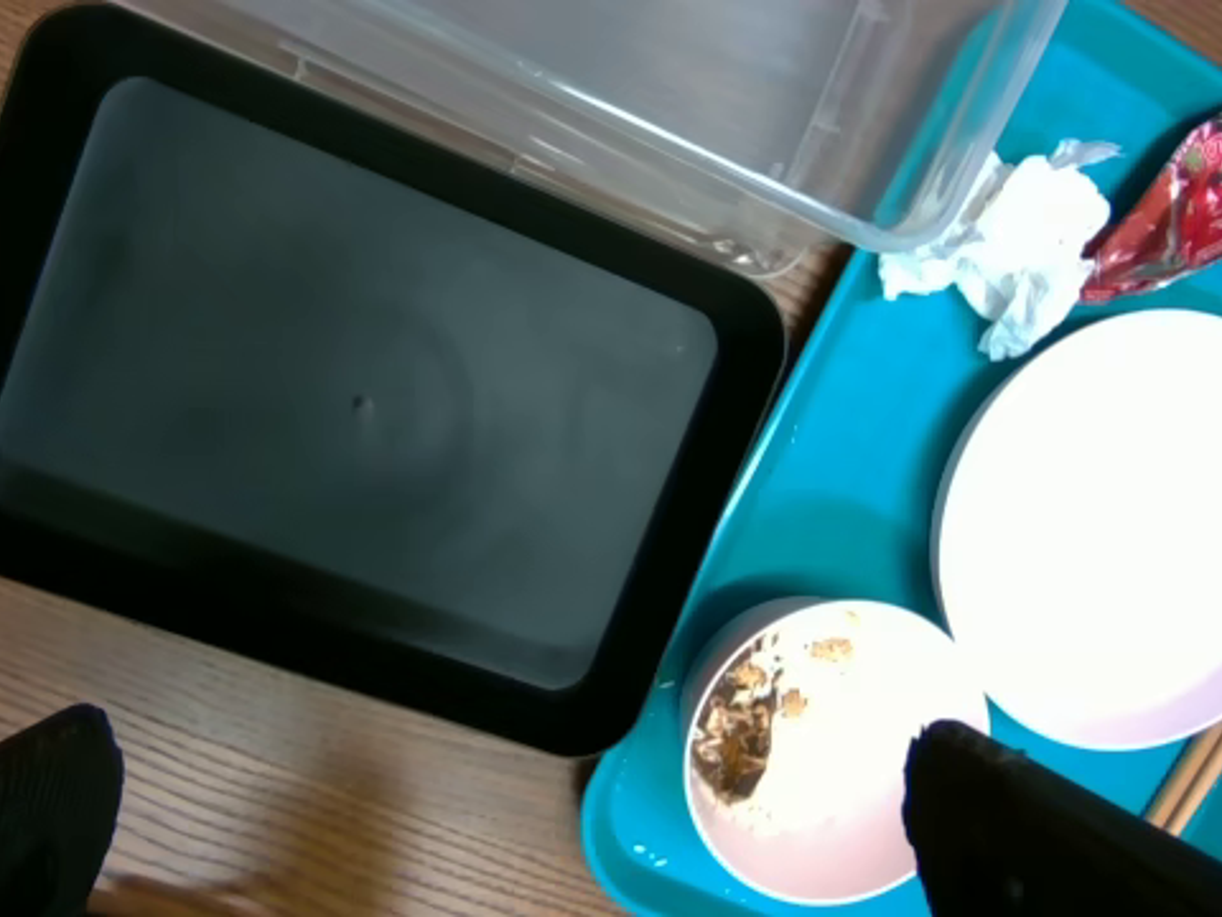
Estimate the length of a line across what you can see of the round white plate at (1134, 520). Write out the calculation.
Physical size: about 18.7 cm
Edge pixels: (1131, 314), (1131, 747)
Size in the image = 747 - 314 = 433 px
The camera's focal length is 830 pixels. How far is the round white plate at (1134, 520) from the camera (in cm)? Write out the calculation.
Depth = focal length * physical size / size in the image = 830 * 18.7 / 433 = 35.8 cm
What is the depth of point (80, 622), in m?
0.32
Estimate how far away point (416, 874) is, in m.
0.34
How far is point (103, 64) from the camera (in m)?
0.28
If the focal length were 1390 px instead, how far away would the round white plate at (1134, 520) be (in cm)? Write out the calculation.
Depth = focal length * physical size / size in the image = 1390 * 18.7 / 433 = 60.0 cm
